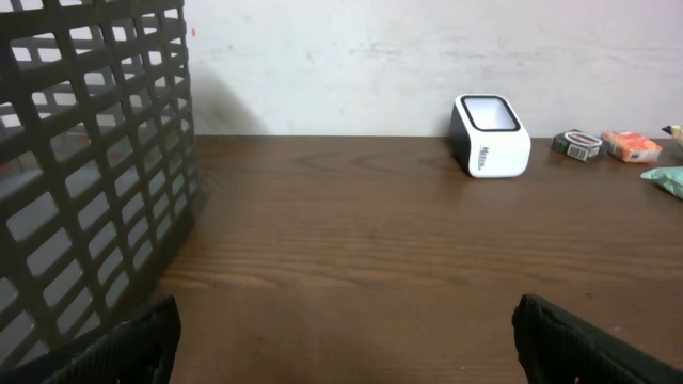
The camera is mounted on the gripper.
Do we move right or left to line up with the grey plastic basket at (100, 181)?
Left
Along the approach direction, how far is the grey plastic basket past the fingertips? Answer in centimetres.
11 cm
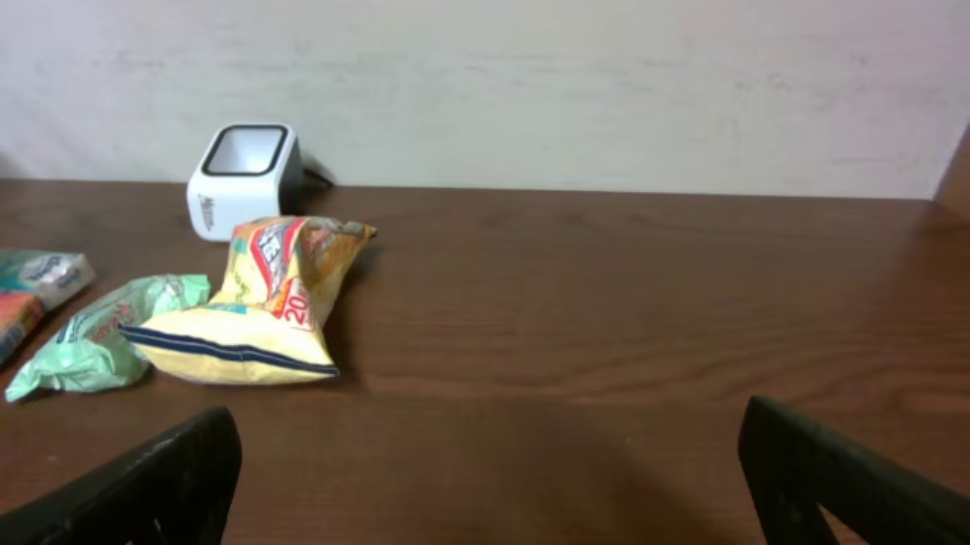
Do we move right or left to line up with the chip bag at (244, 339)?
Left
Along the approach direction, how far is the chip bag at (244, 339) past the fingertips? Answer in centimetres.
17 cm
